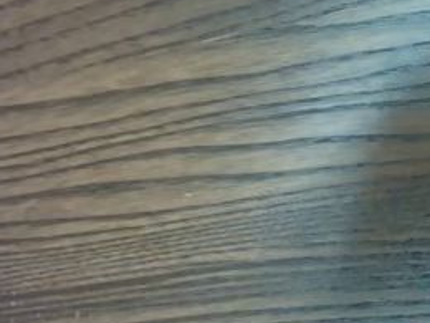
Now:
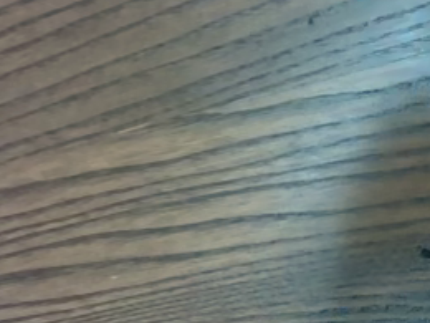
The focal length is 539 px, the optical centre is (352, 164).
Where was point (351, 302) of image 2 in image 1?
out of view
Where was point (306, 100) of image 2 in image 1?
[407, 15]
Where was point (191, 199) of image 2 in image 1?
[275, 116]
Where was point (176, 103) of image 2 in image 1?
[266, 13]
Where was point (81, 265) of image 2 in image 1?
[155, 181]
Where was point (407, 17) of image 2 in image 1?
out of view
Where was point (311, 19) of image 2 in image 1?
out of view
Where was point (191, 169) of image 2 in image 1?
[278, 84]
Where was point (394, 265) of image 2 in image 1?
out of view
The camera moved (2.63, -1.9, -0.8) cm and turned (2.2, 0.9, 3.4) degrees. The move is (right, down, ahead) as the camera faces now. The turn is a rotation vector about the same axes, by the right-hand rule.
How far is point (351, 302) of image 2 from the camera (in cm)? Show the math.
In image 1: out of view, so can't triangulate
Depth by eye ≈ 17.5 cm
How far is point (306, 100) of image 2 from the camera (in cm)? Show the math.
In image 1: (407, 15)
Lens distortion: small
With the camera's turn undone = (407, 15) rotated by (-2.2, -0.9, -3.4) degrees = (390, 35)
Disparity in x = 390 - 306 = 84 px
Pixels from centre = 390 - 352 = 38 px
Depth = (focal length · move right - pixels from centre · move ahead) / disparity = (539 · 2.63 - 38 · (-0.8)) / 84 = (1417.57 - (-30.4)) / 84 = 1447.97 / 84 = 17.2 cm
